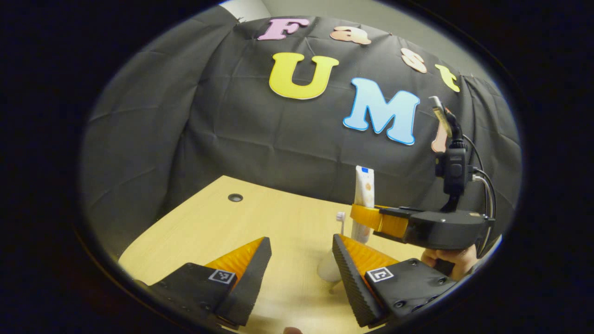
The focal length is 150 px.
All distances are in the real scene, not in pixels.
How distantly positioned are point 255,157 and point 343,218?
1.931ft

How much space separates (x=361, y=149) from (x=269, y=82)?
62.1cm

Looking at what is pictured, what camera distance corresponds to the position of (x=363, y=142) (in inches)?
27.62

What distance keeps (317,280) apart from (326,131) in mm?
687

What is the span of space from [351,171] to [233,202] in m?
0.591

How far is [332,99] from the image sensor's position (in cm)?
65.8

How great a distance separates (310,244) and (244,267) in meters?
0.374

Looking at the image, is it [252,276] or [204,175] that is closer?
[252,276]

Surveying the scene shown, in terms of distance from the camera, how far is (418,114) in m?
0.620

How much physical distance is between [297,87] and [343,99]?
0.241m

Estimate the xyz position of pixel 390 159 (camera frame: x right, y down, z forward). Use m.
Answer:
(0.514, -0.065, 0.714)

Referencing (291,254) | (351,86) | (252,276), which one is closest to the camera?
(252,276)

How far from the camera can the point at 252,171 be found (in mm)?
775

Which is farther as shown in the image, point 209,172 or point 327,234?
point 209,172

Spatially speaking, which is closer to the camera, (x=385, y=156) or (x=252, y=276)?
(x=252, y=276)

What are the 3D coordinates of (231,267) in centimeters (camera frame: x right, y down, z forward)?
(-4.8, 8.0, 7.6)

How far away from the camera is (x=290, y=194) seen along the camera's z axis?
2.303 ft

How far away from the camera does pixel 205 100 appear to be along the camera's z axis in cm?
67.5

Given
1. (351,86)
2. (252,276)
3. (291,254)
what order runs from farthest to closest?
(351,86)
(291,254)
(252,276)

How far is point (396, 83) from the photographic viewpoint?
0.595 metres

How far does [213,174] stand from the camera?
795 mm

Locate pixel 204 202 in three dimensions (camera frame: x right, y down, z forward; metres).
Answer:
(-0.357, 0.141, 0.476)

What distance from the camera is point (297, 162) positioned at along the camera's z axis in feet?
2.451
